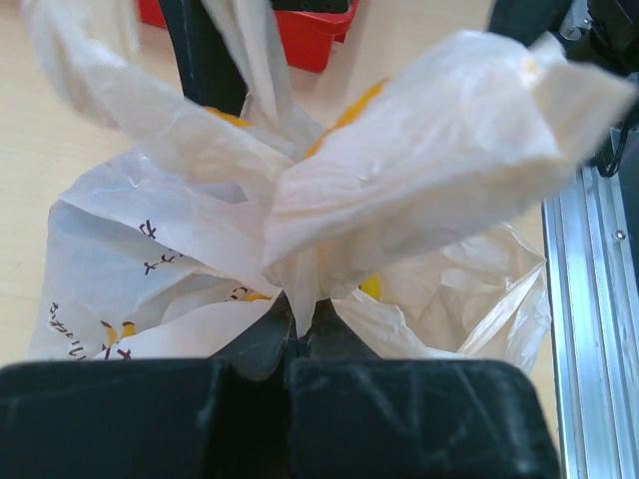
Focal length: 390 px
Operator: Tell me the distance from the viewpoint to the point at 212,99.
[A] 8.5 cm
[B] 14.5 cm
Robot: B
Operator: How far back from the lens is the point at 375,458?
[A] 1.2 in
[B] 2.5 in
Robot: A
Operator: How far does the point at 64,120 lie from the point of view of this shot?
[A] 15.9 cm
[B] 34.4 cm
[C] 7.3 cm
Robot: B
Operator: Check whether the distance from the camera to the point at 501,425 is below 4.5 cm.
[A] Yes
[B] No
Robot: A
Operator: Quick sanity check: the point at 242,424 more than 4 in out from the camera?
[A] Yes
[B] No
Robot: B
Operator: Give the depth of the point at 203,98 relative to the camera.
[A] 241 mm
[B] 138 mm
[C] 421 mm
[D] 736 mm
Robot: B
